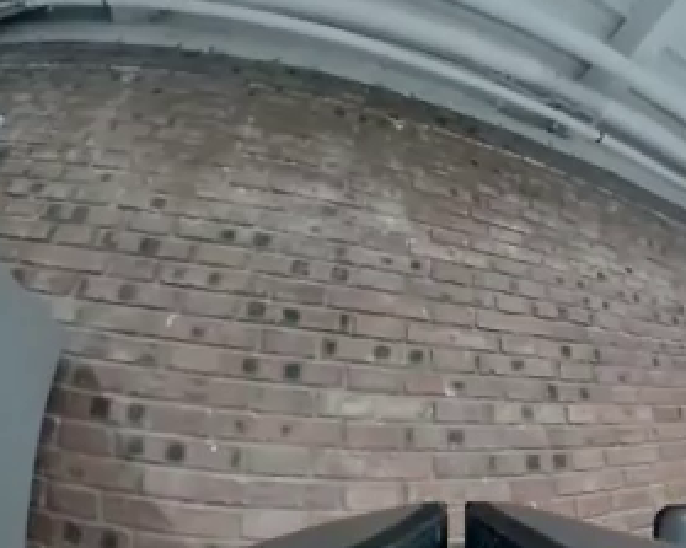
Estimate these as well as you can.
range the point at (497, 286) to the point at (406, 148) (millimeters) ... 517
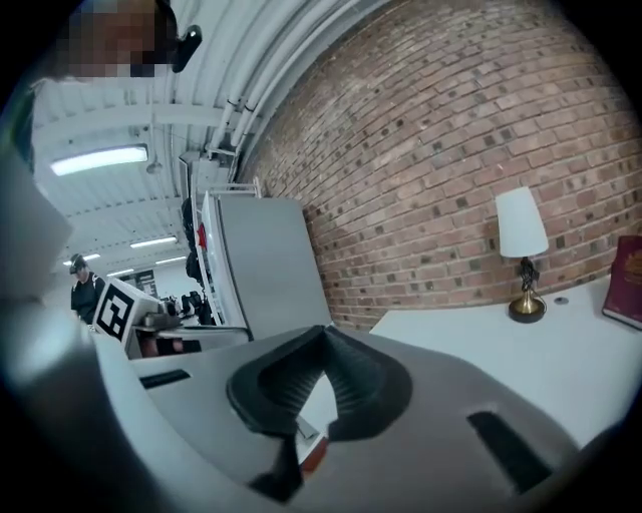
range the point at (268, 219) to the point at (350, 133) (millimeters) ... 626
